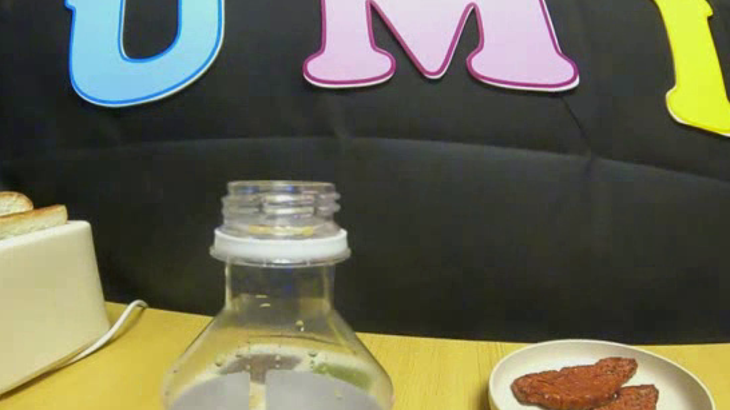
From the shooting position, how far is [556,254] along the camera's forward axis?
1.588ft

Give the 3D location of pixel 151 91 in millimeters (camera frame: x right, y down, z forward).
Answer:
(-288, -196, 550)

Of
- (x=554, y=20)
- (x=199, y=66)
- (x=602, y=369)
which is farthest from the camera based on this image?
(x=199, y=66)

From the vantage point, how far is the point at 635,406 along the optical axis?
0.250 meters

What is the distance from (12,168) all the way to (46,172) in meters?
0.116

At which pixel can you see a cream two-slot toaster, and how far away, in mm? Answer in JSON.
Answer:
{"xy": [4, 307], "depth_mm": 285}

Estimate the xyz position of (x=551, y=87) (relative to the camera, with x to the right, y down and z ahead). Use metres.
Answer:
(0.225, -0.166, 0.475)

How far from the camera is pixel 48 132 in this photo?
0.598 m

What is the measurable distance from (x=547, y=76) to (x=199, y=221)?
48.7 centimetres

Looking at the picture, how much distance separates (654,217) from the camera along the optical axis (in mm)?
463

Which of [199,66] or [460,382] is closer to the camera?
[460,382]

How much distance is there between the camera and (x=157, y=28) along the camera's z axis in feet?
1.784

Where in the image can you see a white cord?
(111, 331)

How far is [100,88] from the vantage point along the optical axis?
1.857 ft

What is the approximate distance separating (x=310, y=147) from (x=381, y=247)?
0.159 meters

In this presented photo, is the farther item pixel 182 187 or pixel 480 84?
pixel 182 187

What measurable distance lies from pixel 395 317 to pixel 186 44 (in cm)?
49.8

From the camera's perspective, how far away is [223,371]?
8.4cm

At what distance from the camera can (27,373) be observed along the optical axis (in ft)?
0.965
